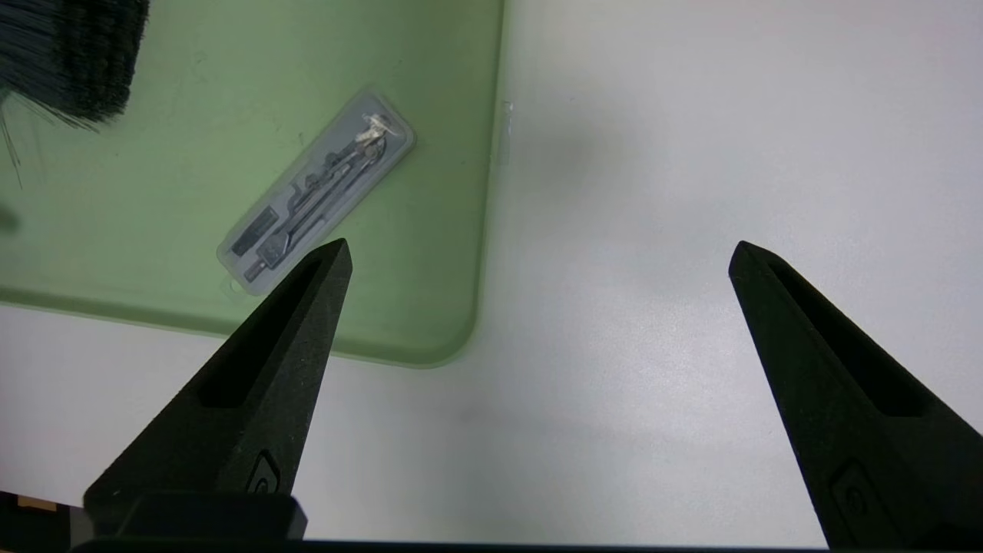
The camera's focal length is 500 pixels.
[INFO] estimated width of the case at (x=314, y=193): 3.8 cm
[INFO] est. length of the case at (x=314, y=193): 12.5 cm
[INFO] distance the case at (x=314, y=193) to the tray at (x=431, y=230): 6.2 cm
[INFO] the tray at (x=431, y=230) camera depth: 26.2 cm
